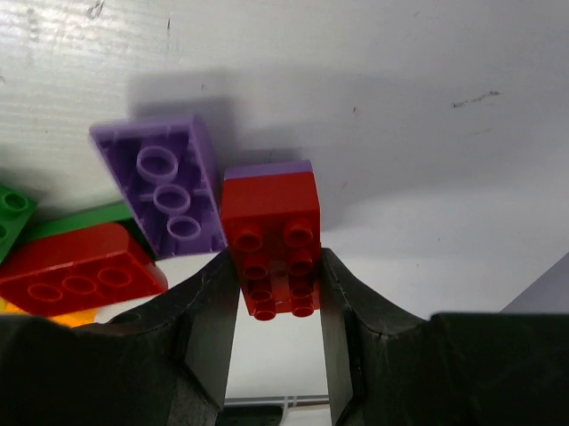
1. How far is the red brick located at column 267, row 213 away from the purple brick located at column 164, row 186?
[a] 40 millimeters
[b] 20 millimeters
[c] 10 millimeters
a
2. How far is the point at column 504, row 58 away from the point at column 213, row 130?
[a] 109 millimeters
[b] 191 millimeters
a
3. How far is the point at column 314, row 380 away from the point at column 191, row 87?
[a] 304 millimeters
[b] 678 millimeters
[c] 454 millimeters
a
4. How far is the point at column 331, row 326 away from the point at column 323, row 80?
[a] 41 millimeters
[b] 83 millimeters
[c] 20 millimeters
b
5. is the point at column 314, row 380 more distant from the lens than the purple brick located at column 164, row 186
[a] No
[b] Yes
b
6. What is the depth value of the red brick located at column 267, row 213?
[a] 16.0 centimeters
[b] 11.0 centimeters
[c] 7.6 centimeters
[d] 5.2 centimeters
b
